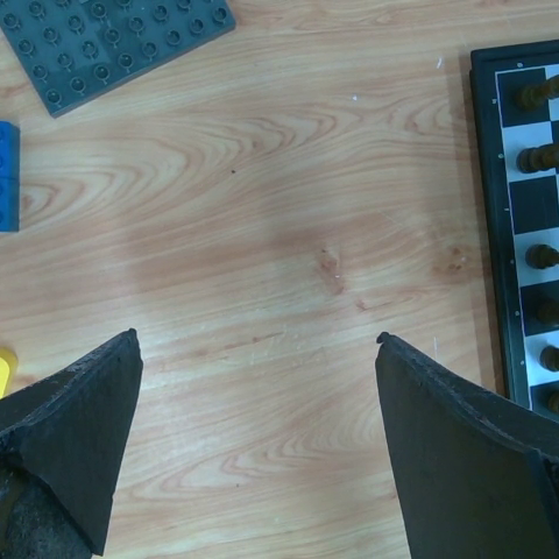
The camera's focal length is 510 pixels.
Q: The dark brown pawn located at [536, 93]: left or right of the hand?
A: The dark brown pawn located at [536, 93]? right.
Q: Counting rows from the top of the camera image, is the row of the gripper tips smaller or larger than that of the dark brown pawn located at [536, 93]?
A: The row number is larger for the gripper tips.
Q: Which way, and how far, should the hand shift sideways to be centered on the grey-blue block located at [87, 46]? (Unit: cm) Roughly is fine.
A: Roughly 10 centimeters left.
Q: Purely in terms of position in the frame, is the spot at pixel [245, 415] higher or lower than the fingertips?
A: In the frame, the spot at pixel [245, 415] appears lower than the fingertips.
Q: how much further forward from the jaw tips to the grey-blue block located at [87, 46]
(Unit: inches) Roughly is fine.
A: Approximately 9 inches.
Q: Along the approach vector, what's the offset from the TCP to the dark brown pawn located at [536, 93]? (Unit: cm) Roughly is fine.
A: The dark brown pawn located at [536, 93]: 21 centimeters.
